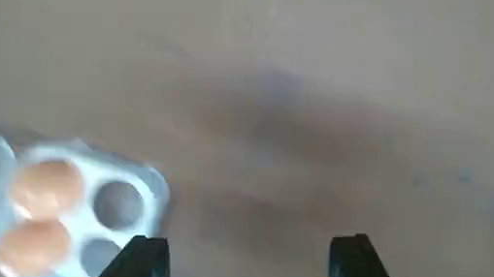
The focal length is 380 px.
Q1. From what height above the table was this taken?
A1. approx. 273 millimeters

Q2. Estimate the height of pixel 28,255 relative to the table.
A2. approx. 54 millimeters

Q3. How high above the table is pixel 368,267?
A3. approx. 171 millimeters

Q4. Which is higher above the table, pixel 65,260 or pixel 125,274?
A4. pixel 125,274

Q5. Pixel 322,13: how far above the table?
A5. approx. 0 millimeters

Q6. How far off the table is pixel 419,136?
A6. approx. 0 millimeters

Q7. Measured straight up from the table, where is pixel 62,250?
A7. approx. 39 millimeters

